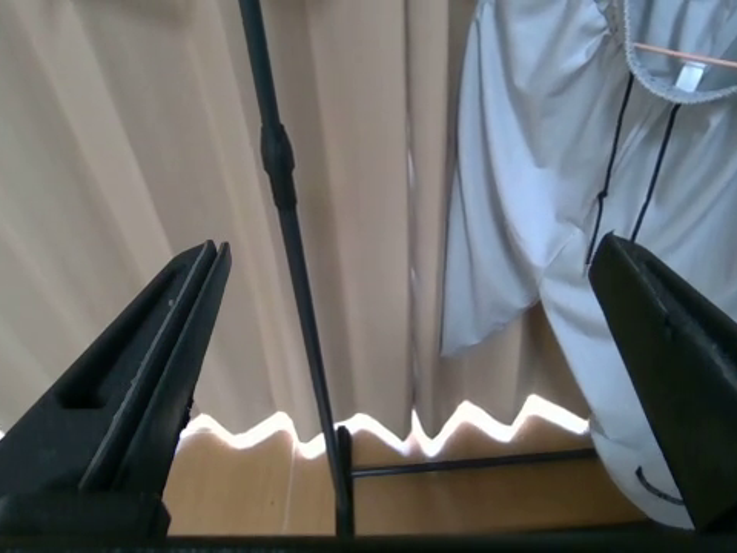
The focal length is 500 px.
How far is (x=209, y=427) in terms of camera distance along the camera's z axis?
4.080ft

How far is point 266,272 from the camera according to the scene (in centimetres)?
89.7

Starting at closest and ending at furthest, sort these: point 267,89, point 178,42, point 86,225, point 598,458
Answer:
point 267,89 < point 178,42 < point 86,225 < point 598,458

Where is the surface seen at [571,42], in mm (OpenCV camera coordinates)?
(217, -251, 536)

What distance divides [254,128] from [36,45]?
29.6cm

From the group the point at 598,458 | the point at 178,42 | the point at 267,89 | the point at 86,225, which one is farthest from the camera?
the point at 598,458

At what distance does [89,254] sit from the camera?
0.872 metres

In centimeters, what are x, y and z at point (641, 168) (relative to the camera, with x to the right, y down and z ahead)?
(28.4, -11.4, 52.6)

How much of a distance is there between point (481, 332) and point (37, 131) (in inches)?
31.06

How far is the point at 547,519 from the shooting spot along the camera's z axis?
103.8 cm

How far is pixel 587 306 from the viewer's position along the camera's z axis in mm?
657

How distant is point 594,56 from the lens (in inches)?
20.69

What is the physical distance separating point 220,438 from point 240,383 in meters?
0.239

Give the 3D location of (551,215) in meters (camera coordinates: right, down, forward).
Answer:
(0.242, -0.081, 0.668)

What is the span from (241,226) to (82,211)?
0.255 metres

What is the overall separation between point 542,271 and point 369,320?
1.296 feet

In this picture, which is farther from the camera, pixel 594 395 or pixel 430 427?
pixel 430 427

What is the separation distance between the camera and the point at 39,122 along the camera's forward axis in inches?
28.43

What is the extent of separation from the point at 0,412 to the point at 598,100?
1370 millimetres

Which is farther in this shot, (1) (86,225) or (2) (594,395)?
(1) (86,225)

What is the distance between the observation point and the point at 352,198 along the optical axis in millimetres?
824

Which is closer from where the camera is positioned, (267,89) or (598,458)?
(267,89)

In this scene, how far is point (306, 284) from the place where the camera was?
2.189ft
